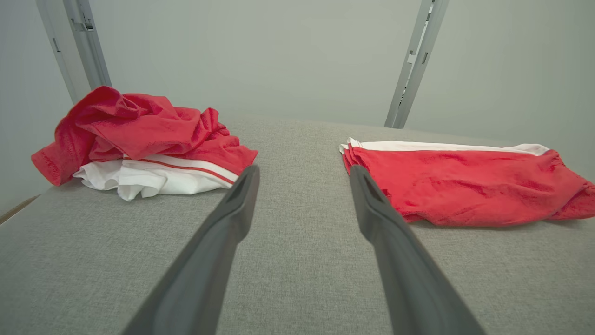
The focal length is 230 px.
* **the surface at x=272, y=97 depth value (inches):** 30.3
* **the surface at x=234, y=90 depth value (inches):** 29.8
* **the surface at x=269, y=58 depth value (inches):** 27.7
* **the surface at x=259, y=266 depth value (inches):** 7.9
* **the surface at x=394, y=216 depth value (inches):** 3.0
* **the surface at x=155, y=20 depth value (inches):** 25.4
